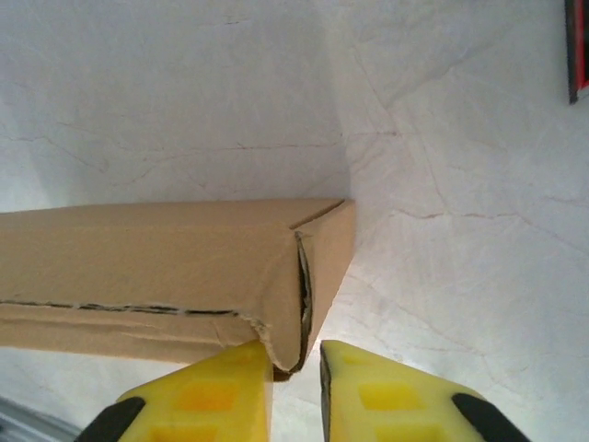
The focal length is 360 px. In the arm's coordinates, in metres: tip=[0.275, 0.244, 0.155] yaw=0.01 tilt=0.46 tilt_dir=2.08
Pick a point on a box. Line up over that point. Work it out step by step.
Box: at (240, 284)
Going straight down, the gripper lands at: (295, 358)
Gap right in the image ≈ -0.009 m
Gap up in the image ≈ 0.022 m
Image right, in the arm's axes = (cos(yaw), sin(yaw)) = (cos(0.01), sin(0.01)) = (1.000, 0.010)
Image up, in the arm's axes = (-sin(yaw), cos(yaw)) = (-0.010, 1.000)
Move = gap right * image right + gap up * image up = -0.009 * (1.000, 0.010) + 0.022 * (-0.010, 1.000) = (-0.009, 0.022) m
Target = tip + move = (0.275, 0.244) + (-0.009, 0.022) = (0.266, 0.266) m
Distance to move = sqrt((-0.009)^2 + 0.022^2) = 0.024 m
Already lined up (within 0.02 m)? 0.024 >= 0.02, so no
